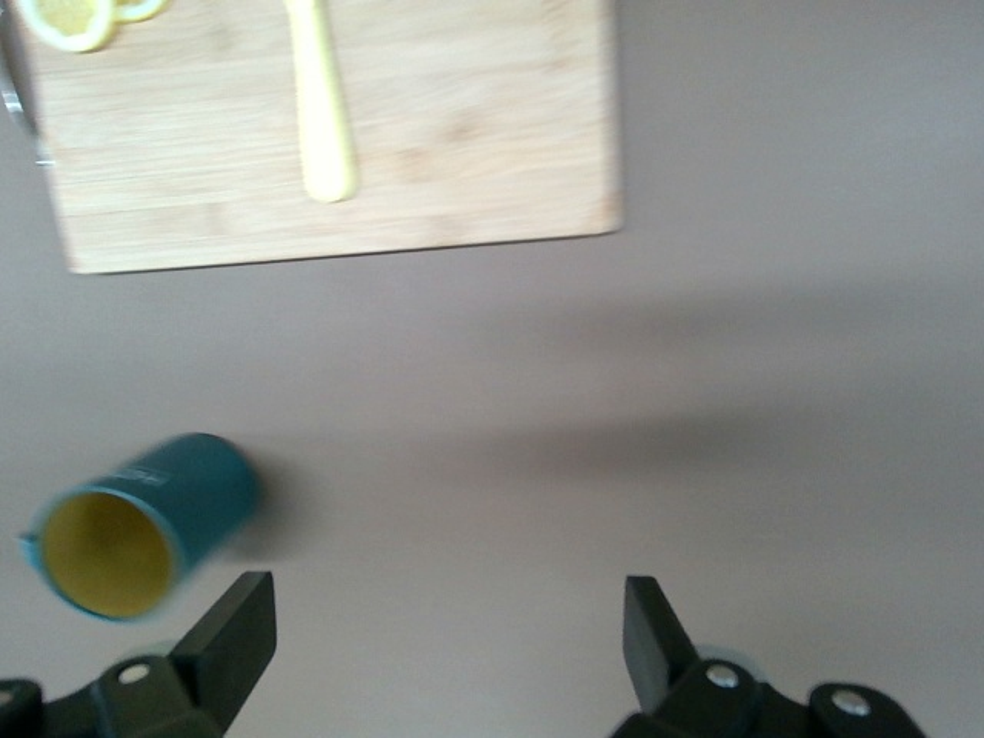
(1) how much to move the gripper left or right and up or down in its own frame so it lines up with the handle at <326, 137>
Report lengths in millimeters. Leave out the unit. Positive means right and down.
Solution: [-85, -172]
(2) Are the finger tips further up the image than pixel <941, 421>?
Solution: no
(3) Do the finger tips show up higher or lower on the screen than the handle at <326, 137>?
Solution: lower
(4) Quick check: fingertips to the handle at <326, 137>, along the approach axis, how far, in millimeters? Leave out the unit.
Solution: 199
